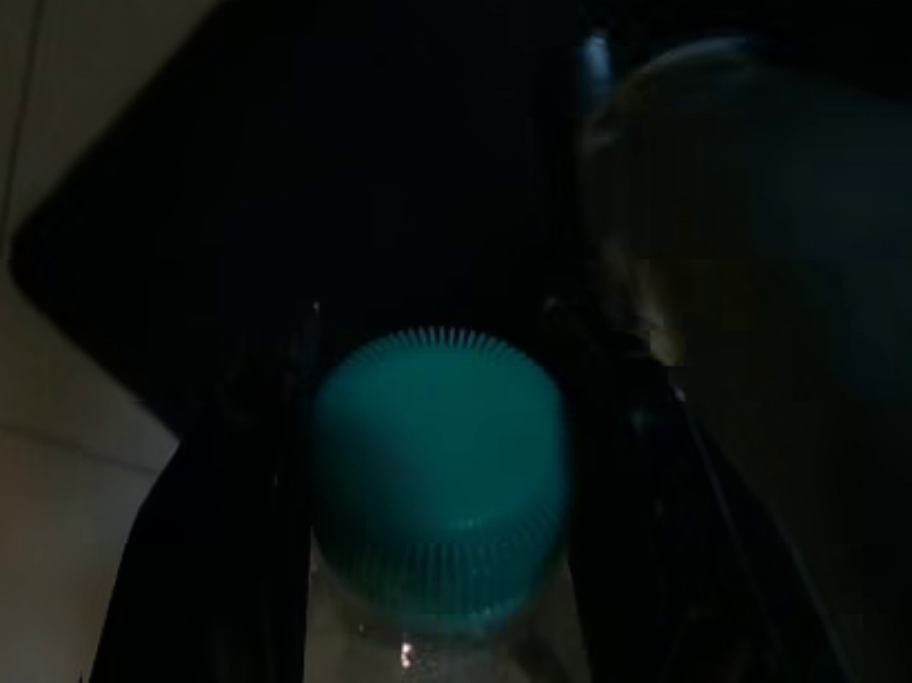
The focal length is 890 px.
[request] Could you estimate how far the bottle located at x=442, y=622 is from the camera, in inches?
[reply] That's 3.2 in.
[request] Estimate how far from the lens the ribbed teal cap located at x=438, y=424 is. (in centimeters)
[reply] 8.6 cm.
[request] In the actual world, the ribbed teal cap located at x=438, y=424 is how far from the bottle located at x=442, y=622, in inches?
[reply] Roughly 0.7 in.
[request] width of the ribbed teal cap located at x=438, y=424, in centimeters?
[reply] About 2.4 cm, judging by the image.
